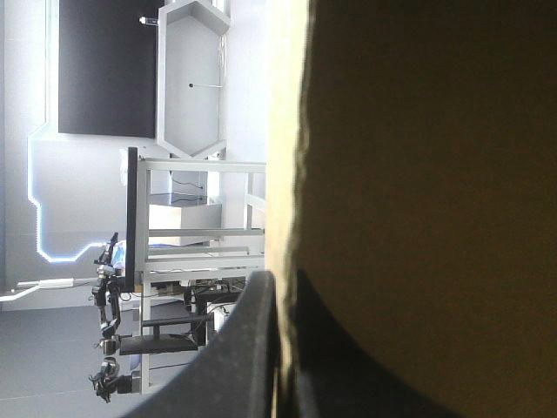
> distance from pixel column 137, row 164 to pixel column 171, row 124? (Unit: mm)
2310 millimetres
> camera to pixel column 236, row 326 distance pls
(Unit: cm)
8.6 centimetres
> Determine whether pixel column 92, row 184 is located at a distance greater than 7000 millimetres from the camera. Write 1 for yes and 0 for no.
0
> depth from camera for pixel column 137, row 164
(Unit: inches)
85.1 inches
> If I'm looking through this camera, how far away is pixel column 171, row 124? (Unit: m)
4.382 metres
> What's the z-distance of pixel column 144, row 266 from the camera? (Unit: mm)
2282 millimetres
